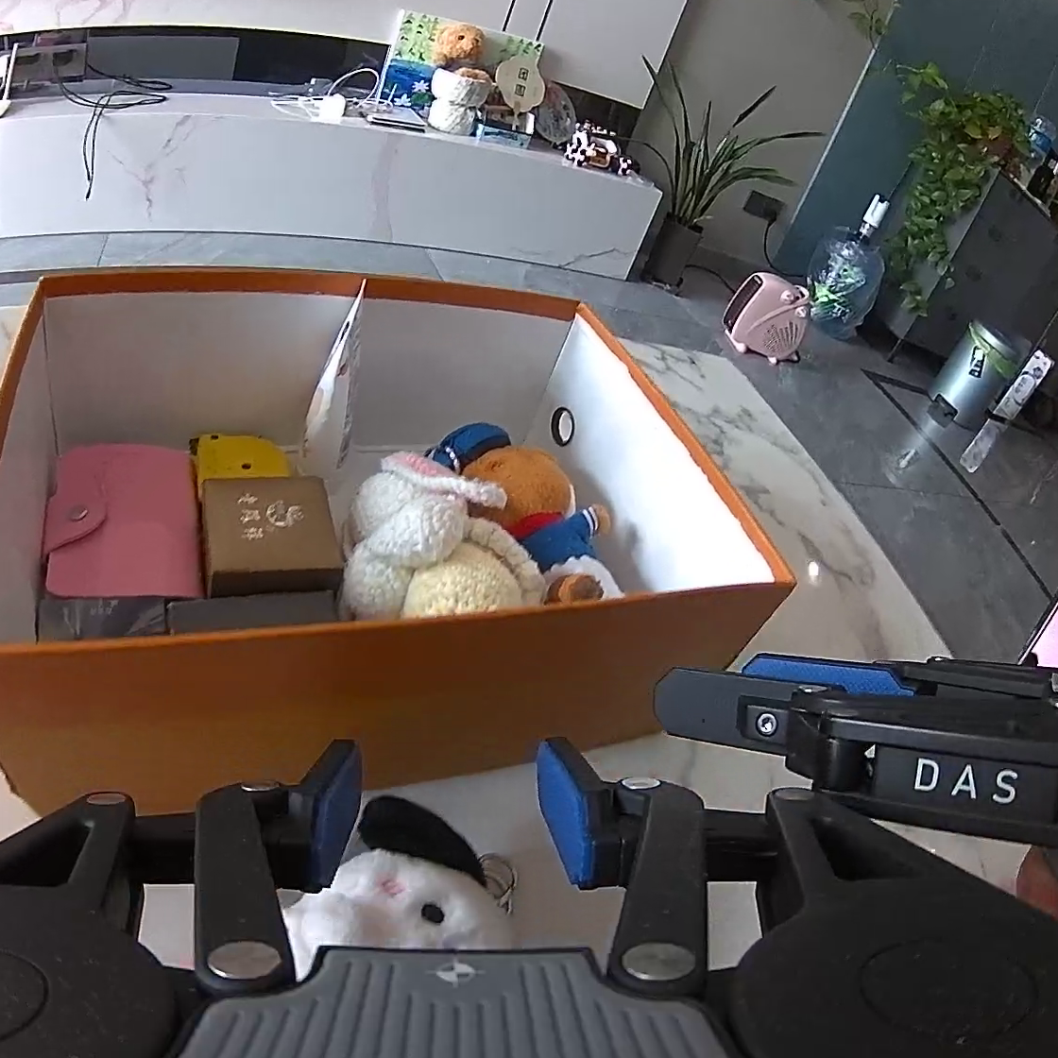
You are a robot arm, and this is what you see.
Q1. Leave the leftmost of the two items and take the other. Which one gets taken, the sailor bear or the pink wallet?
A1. The sailor bear.

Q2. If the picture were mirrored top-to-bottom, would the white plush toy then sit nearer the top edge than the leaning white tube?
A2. Yes.

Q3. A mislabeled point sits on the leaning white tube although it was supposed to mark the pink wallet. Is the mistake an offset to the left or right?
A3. Right.

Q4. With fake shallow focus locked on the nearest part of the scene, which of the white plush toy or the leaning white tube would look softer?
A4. The leaning white tube.

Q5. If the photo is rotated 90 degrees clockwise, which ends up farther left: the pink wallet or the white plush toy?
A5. The white plush toy.

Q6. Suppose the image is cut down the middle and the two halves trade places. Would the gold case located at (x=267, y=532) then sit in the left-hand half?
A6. No.

